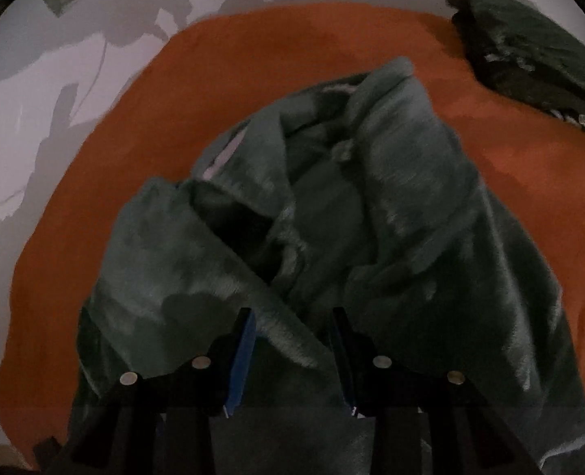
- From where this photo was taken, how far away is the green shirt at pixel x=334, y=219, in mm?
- 223 mm.
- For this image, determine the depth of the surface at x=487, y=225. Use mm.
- 166 mm.
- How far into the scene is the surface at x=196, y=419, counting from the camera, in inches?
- 1.9 in.
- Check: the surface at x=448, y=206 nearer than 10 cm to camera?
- No.
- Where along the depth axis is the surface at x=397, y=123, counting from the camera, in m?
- 0.188 m.
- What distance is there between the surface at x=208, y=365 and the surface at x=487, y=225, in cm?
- 22.3 cm.
